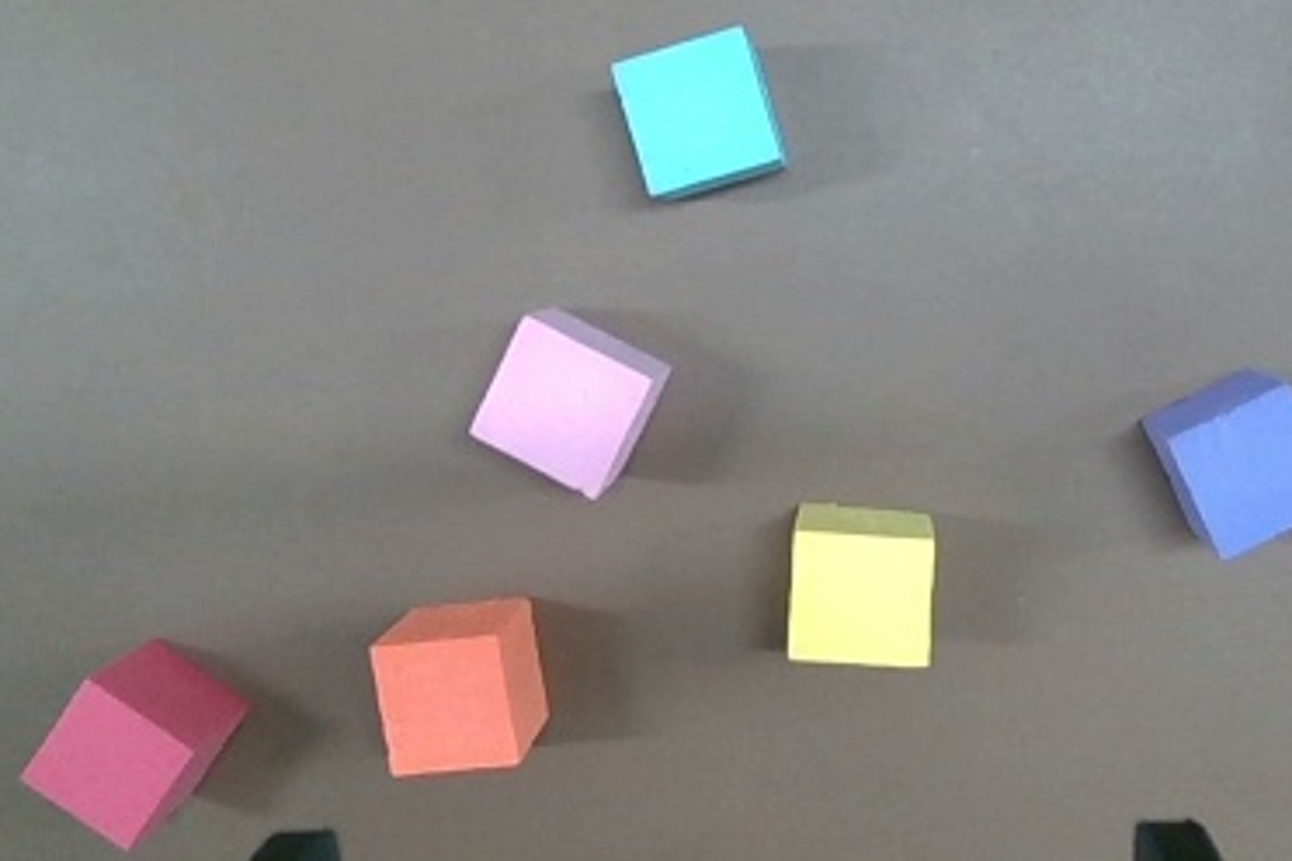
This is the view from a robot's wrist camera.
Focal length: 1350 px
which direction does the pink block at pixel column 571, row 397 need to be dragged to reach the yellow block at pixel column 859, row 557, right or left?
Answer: Right
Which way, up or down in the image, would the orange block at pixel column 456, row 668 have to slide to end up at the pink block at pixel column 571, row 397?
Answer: Up
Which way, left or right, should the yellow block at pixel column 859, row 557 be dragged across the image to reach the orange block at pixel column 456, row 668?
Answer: Left
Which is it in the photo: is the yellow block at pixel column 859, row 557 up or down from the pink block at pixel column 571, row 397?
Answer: Down
